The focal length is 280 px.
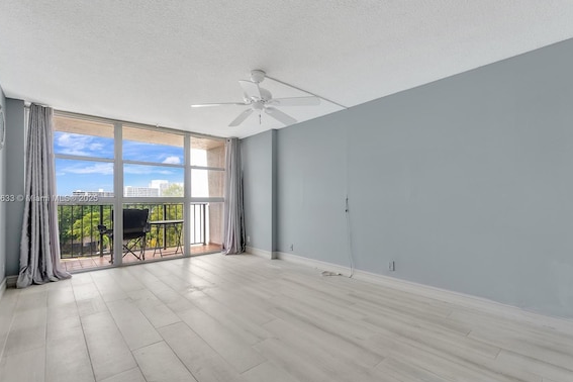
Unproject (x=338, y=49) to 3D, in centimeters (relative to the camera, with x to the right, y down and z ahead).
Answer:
(49, -133, 263)

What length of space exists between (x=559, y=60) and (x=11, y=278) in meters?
6.83

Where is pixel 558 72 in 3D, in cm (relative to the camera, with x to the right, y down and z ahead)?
(249, -108, 250)

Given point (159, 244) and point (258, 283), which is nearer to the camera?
point (258, 283)

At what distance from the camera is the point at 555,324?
2.40 metres

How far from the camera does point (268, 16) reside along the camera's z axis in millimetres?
2181

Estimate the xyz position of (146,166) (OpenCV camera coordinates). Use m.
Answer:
(-2.61, -0.45, 5.19)

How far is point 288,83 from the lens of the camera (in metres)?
3.36

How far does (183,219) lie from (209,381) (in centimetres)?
432

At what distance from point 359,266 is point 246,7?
3473 millimetres

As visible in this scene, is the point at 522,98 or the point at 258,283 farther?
the point at 258,283

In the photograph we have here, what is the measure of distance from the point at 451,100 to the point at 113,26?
11.3ft

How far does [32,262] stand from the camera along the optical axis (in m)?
3.88

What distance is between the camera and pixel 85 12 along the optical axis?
2.15 metres

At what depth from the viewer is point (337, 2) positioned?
2023mm

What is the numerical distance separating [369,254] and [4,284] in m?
4.94

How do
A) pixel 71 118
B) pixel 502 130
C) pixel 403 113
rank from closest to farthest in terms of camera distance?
pixel 502 130, pixel 403 113, pixel 71 118

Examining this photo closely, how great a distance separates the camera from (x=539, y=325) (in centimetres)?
246

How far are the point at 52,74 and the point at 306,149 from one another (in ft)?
11.7

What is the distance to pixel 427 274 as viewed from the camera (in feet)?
10.8

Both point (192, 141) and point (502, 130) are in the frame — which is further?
point (192, 141)

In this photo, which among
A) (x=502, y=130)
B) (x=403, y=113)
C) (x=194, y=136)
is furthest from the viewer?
(x=194, y=136)

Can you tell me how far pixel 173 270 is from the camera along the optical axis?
4549 mm
